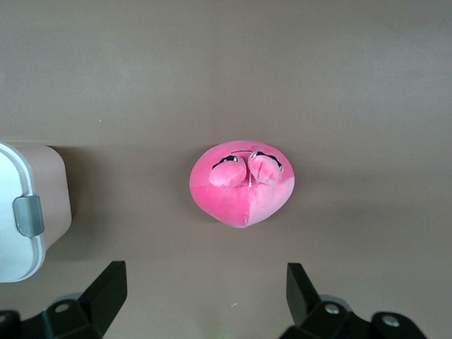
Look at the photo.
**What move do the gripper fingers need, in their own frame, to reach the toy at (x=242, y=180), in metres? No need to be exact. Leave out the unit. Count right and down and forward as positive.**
[0.03, -0.02, 0.23]

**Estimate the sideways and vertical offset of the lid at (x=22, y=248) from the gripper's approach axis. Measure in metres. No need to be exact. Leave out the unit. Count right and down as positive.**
[-0.31, 0.09]

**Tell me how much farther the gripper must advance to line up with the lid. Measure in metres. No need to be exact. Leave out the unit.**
0.26

